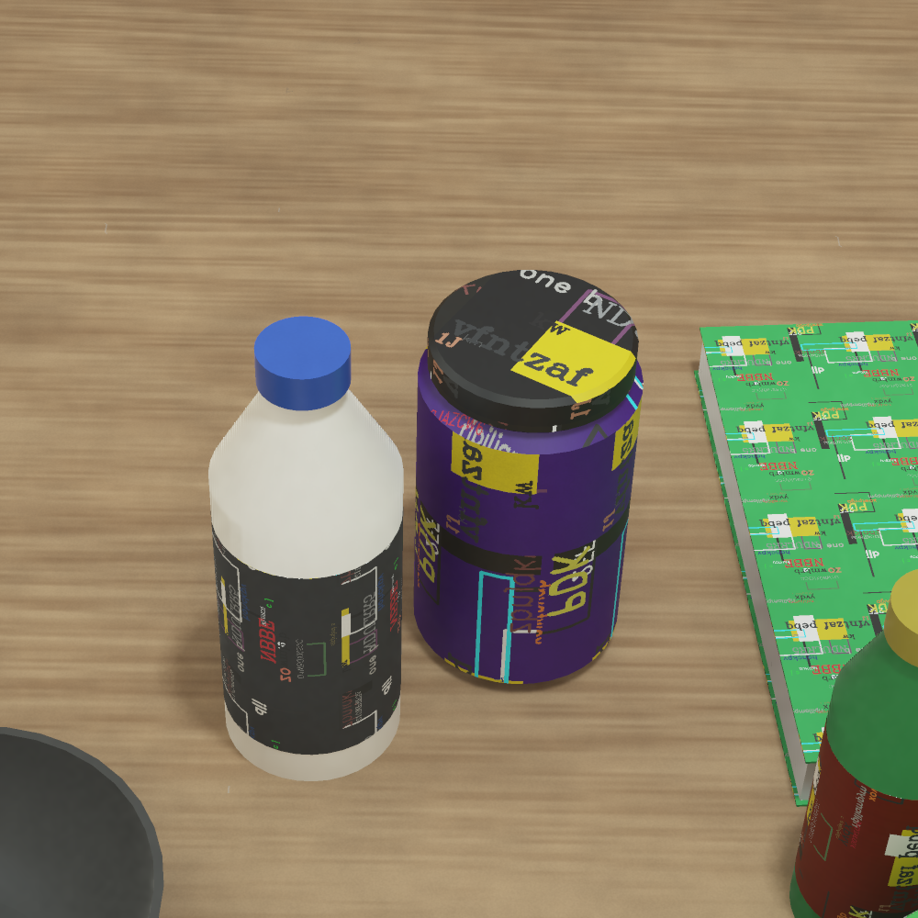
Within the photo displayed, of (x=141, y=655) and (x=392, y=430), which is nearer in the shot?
(x=141, y=655)

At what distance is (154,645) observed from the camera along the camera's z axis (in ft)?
2.73

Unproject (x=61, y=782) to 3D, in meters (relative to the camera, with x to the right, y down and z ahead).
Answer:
(-0.133, 0.108, 0.743)

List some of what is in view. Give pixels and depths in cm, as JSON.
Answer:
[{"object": "bottle", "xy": [308, 563], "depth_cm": 71.1}]

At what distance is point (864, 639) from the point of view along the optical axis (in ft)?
2.66

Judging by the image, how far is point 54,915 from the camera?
2.422ft

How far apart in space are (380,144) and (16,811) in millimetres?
430

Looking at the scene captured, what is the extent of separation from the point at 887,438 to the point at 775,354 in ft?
0.21

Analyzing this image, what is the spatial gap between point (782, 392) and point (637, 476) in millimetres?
69

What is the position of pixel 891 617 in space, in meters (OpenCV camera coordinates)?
(0.127, 0.047, 0.653)

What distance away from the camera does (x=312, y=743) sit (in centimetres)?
77.3

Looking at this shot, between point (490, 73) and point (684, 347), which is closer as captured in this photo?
point (684, 347)

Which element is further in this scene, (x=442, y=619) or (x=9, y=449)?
(x=9, y=449)

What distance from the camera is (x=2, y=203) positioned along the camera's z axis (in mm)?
1025

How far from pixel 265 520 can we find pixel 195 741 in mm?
131

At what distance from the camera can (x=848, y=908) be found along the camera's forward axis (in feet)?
2.37

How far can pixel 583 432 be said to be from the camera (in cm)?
73.8

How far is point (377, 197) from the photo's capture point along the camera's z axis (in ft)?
3.40
